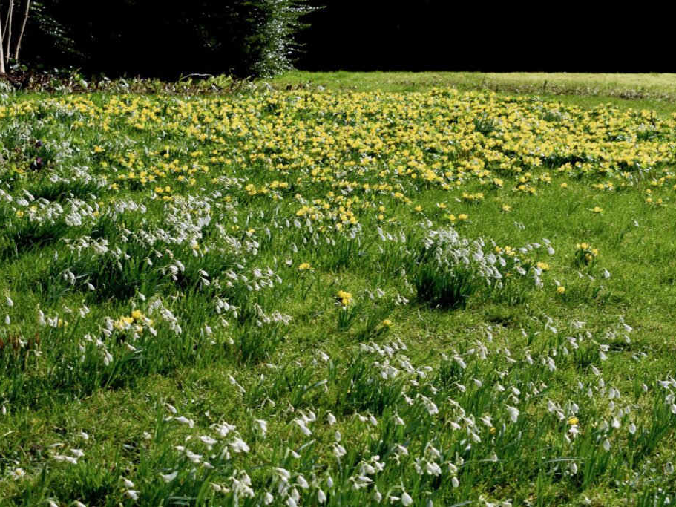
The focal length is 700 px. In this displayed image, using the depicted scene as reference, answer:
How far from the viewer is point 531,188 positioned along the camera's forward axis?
7.16 metres

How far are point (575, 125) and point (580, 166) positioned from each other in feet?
10.5

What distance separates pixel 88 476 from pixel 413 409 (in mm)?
1301

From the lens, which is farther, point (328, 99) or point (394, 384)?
point (328, 99)

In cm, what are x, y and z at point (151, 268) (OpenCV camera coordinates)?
(-110, 9, 411)

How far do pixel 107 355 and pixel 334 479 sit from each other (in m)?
1.10

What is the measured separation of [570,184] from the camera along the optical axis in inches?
303

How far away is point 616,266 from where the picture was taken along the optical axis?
17.3ft

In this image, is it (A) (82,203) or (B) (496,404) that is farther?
(A) (82,203)

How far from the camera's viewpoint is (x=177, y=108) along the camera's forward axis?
381 inches

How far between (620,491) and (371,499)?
104 cm

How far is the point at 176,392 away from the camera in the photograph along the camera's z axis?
3214 millimetres

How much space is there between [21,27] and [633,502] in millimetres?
12054

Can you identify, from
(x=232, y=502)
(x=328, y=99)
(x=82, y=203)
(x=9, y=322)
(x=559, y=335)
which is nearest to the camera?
(x=232, y=502)

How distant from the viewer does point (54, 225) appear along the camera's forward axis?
4.54 m

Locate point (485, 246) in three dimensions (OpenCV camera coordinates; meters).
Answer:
(1.12, -0.06, 5.30)

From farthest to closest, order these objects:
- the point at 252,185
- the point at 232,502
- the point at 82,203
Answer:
the point at 252,185 → the point at 82,203 → the point at 232,502

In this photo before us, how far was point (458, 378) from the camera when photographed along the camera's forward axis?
3324 millimetres

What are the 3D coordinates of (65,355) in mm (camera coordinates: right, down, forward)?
(-1253, 471, 3188)

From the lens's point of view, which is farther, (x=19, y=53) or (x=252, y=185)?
(x=19, y=53)

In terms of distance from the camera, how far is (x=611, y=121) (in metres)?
10.9

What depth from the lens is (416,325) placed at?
418cm

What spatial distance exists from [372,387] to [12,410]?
5.09 feet
